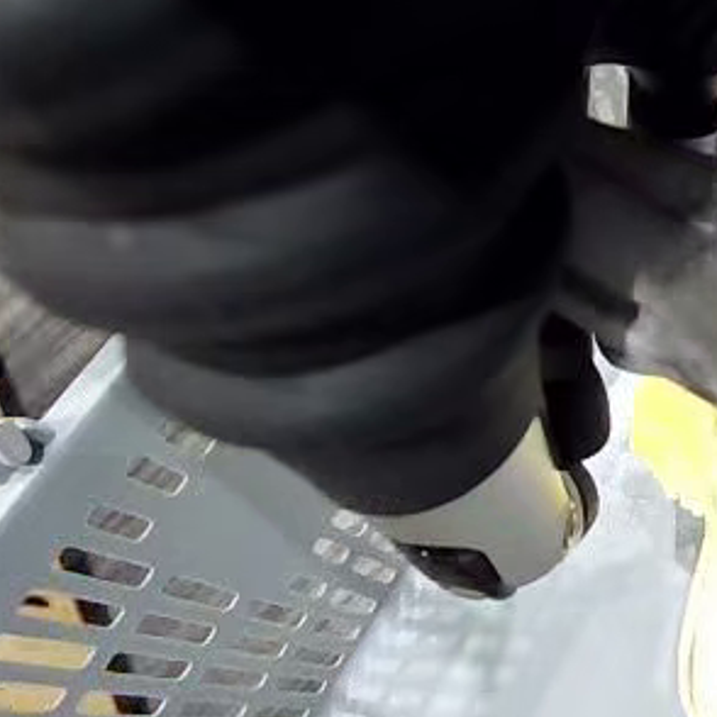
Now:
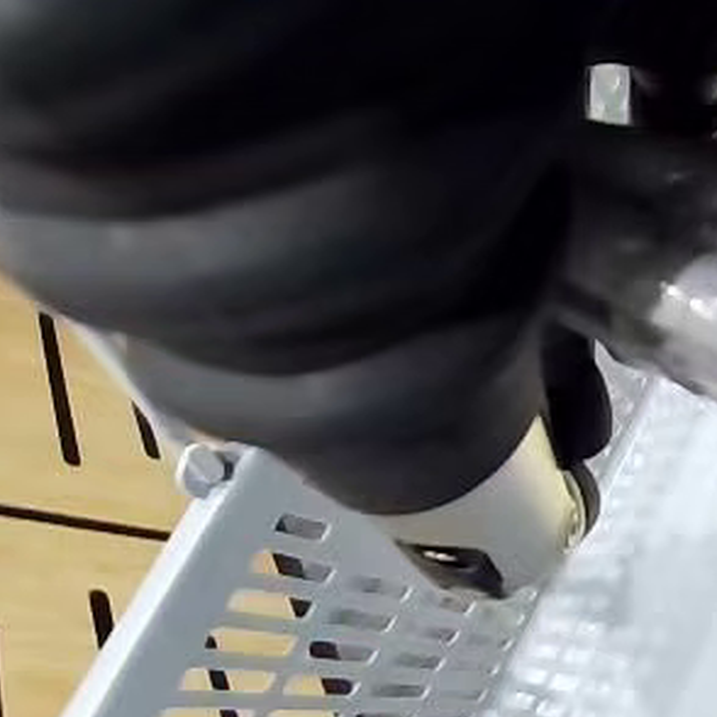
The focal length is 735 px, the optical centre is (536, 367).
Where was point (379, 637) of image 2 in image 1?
[194, 650]
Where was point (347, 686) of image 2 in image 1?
[149, 705]
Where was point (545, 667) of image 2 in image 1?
[380, 684]
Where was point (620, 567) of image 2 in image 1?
hidden
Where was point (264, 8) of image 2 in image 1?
on the gripper
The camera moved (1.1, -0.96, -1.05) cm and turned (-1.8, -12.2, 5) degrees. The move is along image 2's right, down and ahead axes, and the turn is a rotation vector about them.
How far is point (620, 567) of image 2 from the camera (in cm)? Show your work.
Match in image 1: hidden, so can't triangulate
Depth by eye ≈ 36.4 cm
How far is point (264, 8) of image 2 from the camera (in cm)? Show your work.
Match in image 1: it moves with the camera, so can't triangulate
Depth by eye ≈ 4.3 cm
